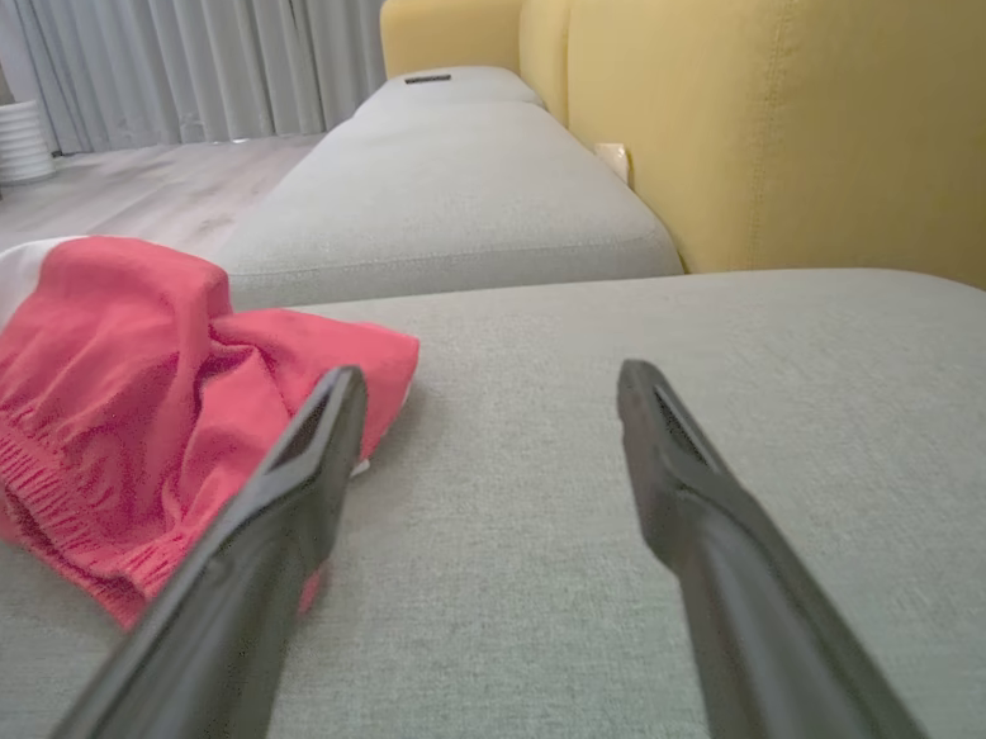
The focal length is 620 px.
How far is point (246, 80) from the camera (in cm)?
359.0
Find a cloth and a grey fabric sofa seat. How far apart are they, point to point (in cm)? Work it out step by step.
Cloth: at (112, 394), depth ≈ 23.9 cm
Grey fabric sofa seat: at (394, 164), depth ≈ 94.1 cm
Offset in the image plane ≈ 28.0 cm
Depth offset = 94.1 − 23.9 = 70.2 cm
Total distance = √(offset in the image plane² + depth offset²) = √(28.0² + 70.2²) = 75.6 cm
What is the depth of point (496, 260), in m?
0.677
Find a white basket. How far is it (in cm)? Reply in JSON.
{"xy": [22, 157], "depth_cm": 297.6}
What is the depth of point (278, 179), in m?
2.655
